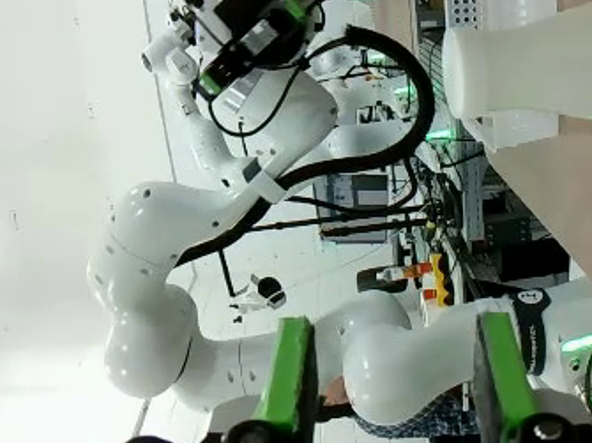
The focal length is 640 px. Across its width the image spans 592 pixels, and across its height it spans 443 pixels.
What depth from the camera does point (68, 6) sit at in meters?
4.255

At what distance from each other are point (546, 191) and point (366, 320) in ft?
1.033

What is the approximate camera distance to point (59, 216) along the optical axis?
15.870ft

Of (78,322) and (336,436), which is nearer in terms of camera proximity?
(336,436)

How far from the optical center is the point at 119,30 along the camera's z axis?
4358 mm

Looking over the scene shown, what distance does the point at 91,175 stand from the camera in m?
4.741

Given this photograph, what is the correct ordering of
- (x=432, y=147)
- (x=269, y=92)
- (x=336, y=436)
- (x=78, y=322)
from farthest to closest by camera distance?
(x=78, y=322)
(x=336, y=436)
(x=432, y=147)
(x=269, y=92)

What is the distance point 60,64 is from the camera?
4.410 metres

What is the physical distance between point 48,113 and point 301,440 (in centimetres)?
487.5

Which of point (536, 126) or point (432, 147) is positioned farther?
point (432, 147)

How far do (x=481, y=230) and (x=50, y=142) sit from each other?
145.58 inches

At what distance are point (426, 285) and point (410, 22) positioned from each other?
884mm

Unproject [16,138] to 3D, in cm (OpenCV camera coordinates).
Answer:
(-215.5, -60.2, 457.7)

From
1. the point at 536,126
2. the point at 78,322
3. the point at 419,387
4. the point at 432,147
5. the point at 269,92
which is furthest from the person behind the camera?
the point at 78,322

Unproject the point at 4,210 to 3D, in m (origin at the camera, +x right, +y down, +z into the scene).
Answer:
(-2.343, -0.056, 4.779)

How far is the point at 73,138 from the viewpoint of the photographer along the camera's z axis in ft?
15.165

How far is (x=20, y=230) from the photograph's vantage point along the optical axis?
4.851 m

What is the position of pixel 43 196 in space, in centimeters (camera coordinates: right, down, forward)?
(-198.9, -17.1, 476.8)

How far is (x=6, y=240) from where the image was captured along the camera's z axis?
15.996 feet

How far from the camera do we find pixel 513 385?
114mm

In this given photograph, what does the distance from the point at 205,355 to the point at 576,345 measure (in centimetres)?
51.3

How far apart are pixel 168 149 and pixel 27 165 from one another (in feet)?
3.744
